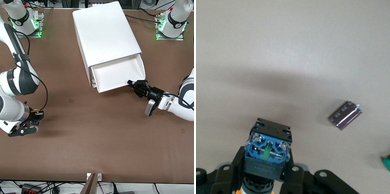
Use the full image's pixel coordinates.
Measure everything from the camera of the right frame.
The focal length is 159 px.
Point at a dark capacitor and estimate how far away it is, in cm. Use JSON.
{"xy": [345, 115], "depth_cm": 28.3}
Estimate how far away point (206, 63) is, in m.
0.303
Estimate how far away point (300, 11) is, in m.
0.276
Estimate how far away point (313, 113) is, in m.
0.309
